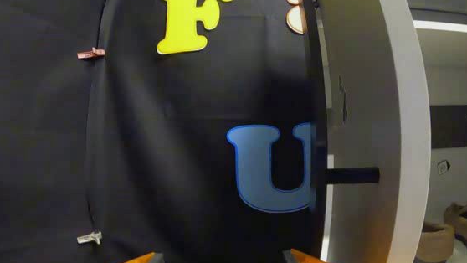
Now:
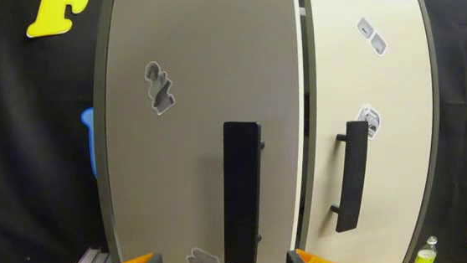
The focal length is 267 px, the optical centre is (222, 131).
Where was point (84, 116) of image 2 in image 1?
[230, 134]
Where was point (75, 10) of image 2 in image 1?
[208, 26]
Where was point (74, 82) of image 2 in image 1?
[216, 101]
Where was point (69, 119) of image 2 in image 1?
[213, 138]
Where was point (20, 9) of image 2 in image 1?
[143, 25]
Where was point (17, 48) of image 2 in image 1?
[148, 65]
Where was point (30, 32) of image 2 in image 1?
[161, 48]
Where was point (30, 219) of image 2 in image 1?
[159, 240]
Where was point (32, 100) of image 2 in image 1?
[170, 118]
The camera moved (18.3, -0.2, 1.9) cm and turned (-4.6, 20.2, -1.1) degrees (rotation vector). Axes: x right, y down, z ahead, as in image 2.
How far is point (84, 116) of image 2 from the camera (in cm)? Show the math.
Same point in image 1: (230, 134)
Lens distortion: too large to triangulate
Depth ≈ 81.0 cm
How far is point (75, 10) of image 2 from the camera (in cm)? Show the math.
Same point in image 1: (208, 26)
Lens distortion: too large to triangulate
Depth ≈ 75.7 cm
